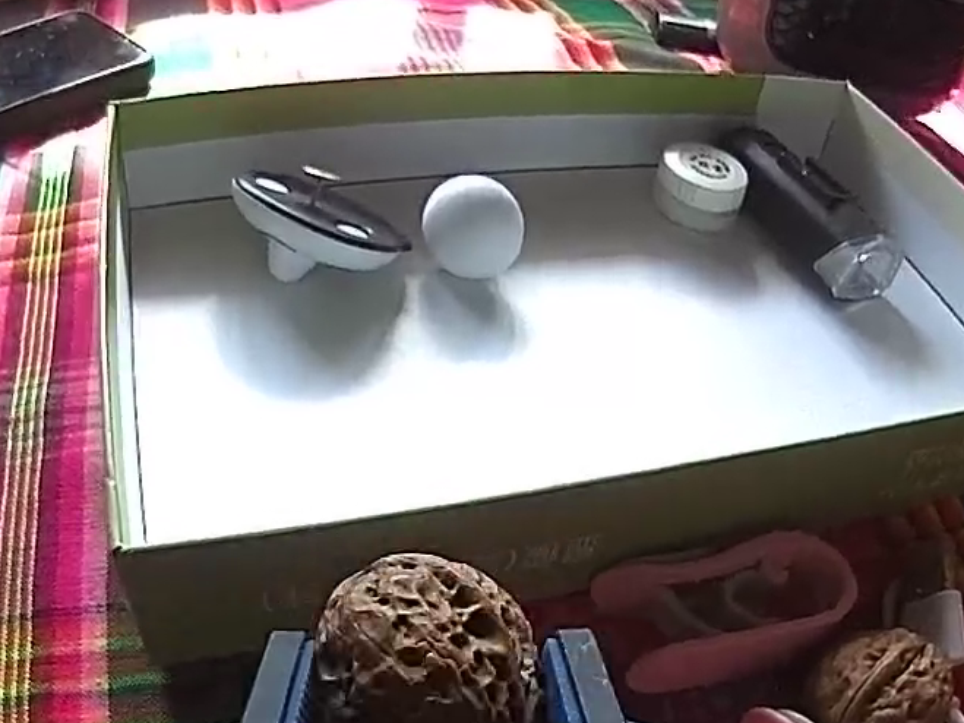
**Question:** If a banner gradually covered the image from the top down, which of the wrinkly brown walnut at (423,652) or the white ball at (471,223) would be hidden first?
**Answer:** the white ball

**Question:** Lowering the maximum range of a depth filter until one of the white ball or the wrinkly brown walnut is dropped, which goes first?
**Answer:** the white ball

